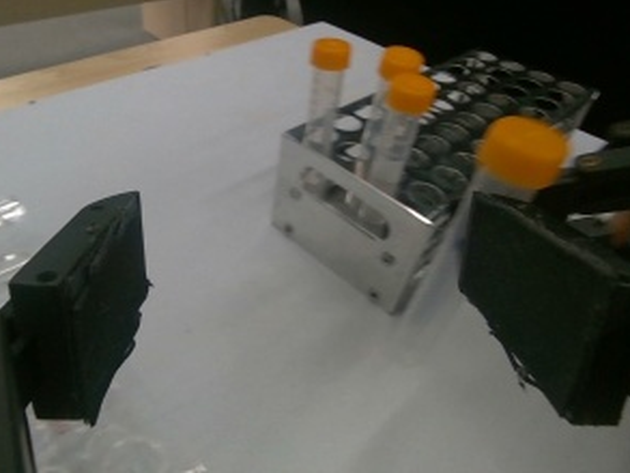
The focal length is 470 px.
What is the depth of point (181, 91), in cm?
45.7
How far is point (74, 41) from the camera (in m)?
2.14
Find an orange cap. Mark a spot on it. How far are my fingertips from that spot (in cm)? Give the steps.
Where the fingertips would meet: at (297, 223), depth ≈ 11.2 cm
Orange cap: at (523, 151), depth ≈ 12.4 cm
Forward = object depth - fingertip depth = 12.4 - 11.2 = 1.2 cm
Right of the fingertips ≈ 6.2 cm
Down from the fingertips ≈ -1.9 cm
Straight-line distance = √(forward² + right² + down²) = √(1.2² + 6.2² + (-1.9)²) = 6.6 cm
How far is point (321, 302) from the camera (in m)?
0.28
